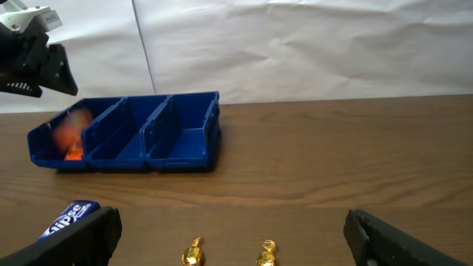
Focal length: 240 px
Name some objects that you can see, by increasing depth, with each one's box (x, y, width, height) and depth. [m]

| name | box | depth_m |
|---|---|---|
| blue plastic bin | [28, 92, 192, 79] | 0.450 |
| orange snack package | [52, 109, 40, 51] | 0.454 |

